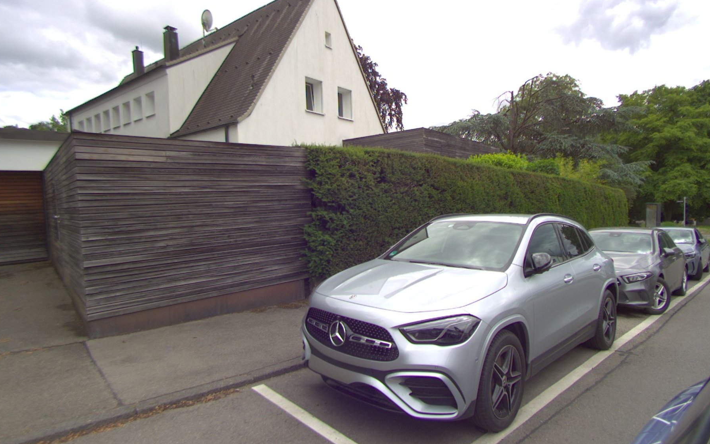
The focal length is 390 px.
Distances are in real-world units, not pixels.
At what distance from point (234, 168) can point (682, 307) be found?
8.02 m

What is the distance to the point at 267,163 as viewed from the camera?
19.5 feet

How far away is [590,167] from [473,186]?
14.8 meters

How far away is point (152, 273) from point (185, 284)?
1.44ft

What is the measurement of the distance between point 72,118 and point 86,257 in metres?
22.7

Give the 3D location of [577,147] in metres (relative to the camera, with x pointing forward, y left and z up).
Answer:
(24.12, -13.57, 4.36)

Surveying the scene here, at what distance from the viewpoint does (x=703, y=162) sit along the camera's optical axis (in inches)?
1623

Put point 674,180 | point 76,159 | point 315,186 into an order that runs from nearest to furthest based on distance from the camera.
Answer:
1. point 76,159
2. point 315,186
3. point 674,180

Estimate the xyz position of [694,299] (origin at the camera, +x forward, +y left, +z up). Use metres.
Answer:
(7.72, -6.61, -1.46)

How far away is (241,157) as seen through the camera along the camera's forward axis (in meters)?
5.62

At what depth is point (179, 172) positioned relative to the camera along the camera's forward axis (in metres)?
5.05

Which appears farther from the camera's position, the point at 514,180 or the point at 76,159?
the point at 514,180

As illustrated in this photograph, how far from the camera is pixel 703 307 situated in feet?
23.4

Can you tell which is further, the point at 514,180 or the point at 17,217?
the point at 514,180

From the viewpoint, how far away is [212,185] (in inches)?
211

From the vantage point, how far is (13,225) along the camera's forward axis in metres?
8.27

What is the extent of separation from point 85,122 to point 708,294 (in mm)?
26160

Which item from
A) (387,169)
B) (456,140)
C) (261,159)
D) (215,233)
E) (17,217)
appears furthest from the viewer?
(456,140)

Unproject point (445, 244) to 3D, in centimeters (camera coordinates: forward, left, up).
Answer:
(511, -117, -28)

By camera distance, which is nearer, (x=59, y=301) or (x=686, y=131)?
(x=59, y=301)

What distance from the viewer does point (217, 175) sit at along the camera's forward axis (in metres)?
5.38

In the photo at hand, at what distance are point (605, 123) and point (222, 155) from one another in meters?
26.9

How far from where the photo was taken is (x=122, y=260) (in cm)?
466
